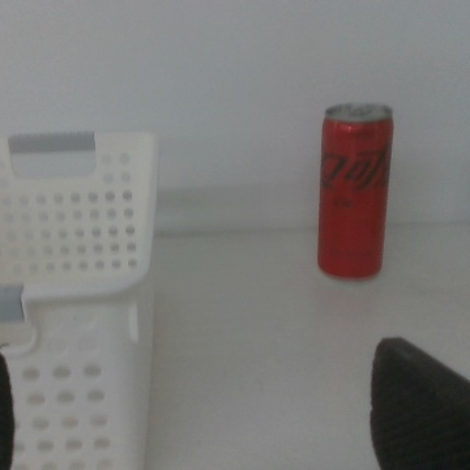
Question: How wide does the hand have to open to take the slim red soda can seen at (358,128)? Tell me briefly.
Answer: That'd be about 5.4 cm.

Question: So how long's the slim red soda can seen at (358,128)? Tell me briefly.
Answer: I make the slim red soda can seen at (358,128) about 14.7 cm.

